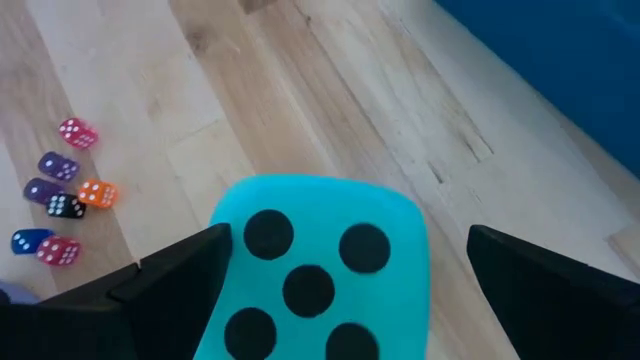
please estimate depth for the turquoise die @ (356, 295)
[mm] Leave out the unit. 105
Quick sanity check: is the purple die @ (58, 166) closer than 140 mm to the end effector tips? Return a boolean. False
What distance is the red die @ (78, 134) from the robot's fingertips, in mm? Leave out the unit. 186
